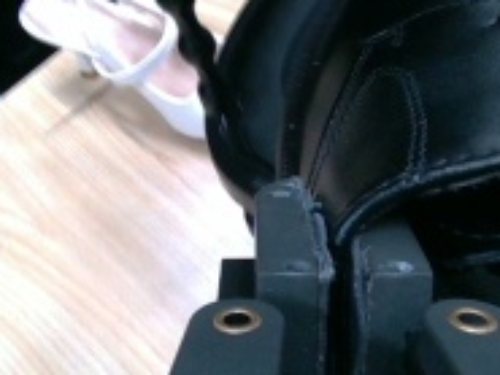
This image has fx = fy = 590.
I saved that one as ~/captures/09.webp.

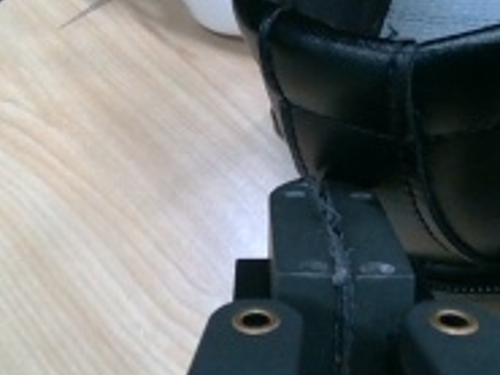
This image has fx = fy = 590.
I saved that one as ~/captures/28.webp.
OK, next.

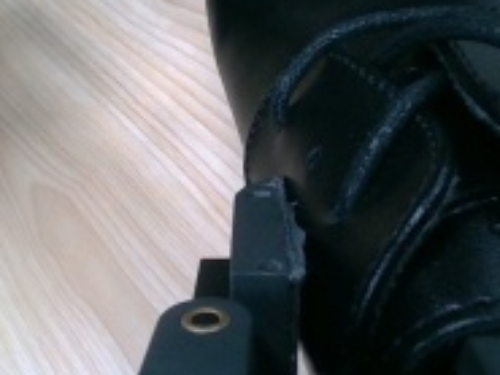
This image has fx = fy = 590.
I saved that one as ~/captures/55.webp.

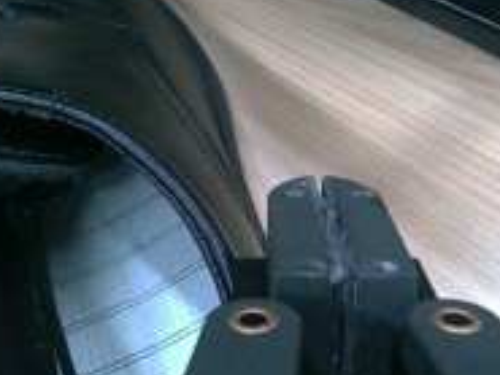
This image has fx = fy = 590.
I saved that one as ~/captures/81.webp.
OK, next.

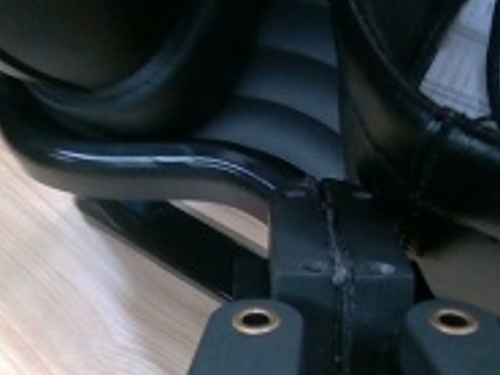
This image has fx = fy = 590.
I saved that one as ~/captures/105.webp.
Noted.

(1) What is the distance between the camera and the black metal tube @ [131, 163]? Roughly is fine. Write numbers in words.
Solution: Twenty centimetres.
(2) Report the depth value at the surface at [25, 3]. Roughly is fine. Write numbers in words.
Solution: Fifteen centimetres.
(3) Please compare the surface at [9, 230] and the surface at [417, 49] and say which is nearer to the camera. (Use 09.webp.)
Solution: The surface at [417, 49].
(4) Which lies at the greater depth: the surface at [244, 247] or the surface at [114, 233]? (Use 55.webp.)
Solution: The surface at [114, 233].
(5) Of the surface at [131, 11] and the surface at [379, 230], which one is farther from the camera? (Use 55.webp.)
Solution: The surface at [131, 11].
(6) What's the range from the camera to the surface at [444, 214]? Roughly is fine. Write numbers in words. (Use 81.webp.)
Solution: Seventeen centimetres.
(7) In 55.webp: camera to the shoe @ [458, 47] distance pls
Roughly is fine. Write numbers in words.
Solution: Ten centimetres.
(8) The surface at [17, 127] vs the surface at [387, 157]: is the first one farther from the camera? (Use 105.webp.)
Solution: Yes.
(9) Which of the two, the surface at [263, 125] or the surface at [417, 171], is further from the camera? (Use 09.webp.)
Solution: The surface at [263, 125].
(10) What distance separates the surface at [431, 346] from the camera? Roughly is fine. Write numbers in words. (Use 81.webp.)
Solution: Seven centimetres.
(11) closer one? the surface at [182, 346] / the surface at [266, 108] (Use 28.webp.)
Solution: The surface at [182, 346].
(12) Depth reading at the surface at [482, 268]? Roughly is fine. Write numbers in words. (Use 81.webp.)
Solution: Sixteen centimetres.
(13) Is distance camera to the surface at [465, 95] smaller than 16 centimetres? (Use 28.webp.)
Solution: Yes.
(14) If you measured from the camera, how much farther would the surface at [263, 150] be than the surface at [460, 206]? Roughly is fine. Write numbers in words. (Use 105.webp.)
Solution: Eleven centimetres.
